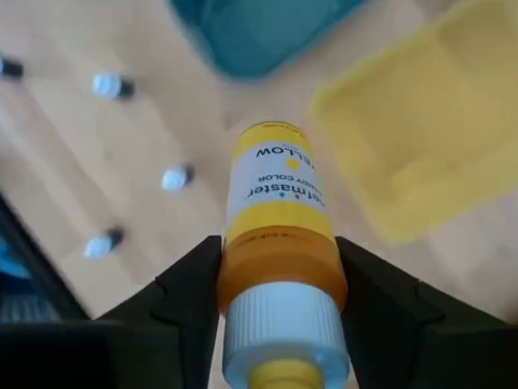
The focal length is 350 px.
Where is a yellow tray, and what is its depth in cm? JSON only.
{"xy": [452, 119], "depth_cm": 29.3}
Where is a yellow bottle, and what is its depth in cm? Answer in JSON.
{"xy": [273, 211], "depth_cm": 9.3}
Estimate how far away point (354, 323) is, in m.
0.085
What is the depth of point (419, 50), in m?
0.287
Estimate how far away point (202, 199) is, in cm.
33.4
